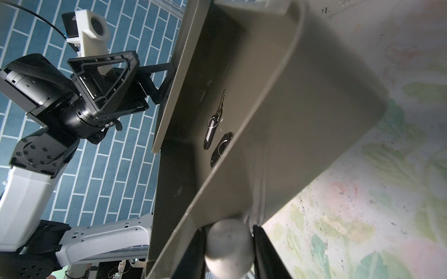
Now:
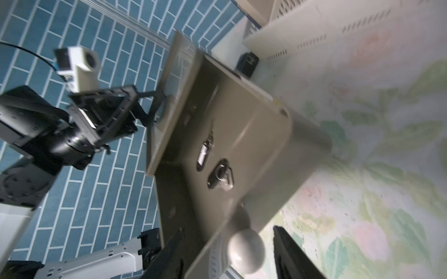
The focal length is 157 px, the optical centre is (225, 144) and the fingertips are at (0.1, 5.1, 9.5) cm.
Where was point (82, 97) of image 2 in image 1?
[82, 63]
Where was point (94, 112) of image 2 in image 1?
[95, 82]
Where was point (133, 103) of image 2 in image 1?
[133, 71]
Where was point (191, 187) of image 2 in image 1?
[197, 168]
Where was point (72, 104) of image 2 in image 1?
[73, 71]
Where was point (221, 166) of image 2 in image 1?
[225, 141]
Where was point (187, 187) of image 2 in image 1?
[192, 169]
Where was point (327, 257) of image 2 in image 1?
[358, 273]
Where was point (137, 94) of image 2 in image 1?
[137, 62]
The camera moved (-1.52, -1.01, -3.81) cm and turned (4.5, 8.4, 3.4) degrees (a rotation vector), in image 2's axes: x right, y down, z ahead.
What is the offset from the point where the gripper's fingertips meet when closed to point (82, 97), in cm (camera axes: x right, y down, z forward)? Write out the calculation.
In image 1: (82, 63)
Lens distortion: small
Without the rotation = (82, 63) rotated by (-4.5, -8.4, -3.4) degrees = (35, 76)
Parallax in x = 35 - 82 = -47 px
Pixels from centre = 35 - 225 = -190 px
Depth = (focal length * move right - pixels from centre * move ahead) / parallax = (157 * (-1.52) - (-190) * (-3.81)) / (-47) = (-238.64 - 723.9) / (-47) = -962.54 / (-47) = 20.5 cm
Right of the camera ≈ -18.7 cm
Down from the camera ≈ -5.8 cm
From the fingertips = (right, down, depth) - fingertips = (-18.7, -5.8, 20.5) - (0.1, 5.1, 9.5) = (-18.8, -10.9, 11.0) cm
Between the fingers? no
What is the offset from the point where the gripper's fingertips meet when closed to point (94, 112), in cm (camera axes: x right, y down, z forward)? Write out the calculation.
In image 1: (95, 82)
Lens distortion: small
Without the rotation = (95, 82) rotated by (-4.5, -8.4, -3.4) degrees = (51, 97)
Parallax in x = 51 - 94 = -43 px
Pixels from centre = 51 - 225 = -174 px
Depth = (focal length * move right - pixels from centre * move ahead) / parallax = (157 * (-1.52) - (-174) * (-3.81)) / (-43) = (-238.64 - 662.94) / (-43) = -901.58 / (-43) = 21.0 cm
Right of the camera ≈ -17.5 cm
Down from the camera ≈ -4.0 cm
From the fingertips = (right, down, depth) - fingertips = (-17.5, -4.0, 21.0) - (0.1, 5.1, 9.5) = (-17.6, -9.1, 11.5) cm
Between the fingers? no
